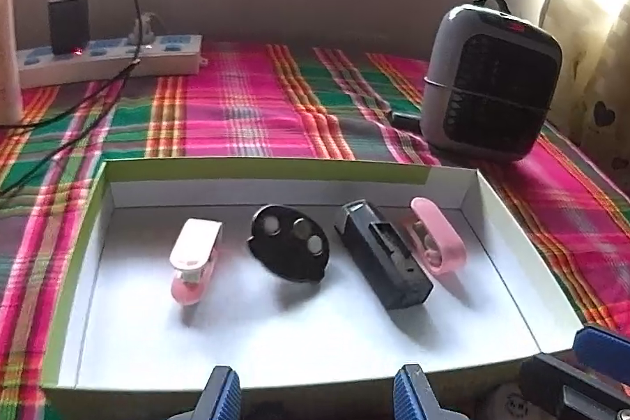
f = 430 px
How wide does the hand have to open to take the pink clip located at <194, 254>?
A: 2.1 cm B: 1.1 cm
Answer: A: 2.1 cm
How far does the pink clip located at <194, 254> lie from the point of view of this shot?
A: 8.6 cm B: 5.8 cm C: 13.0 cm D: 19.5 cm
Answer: D: 19.5 cm
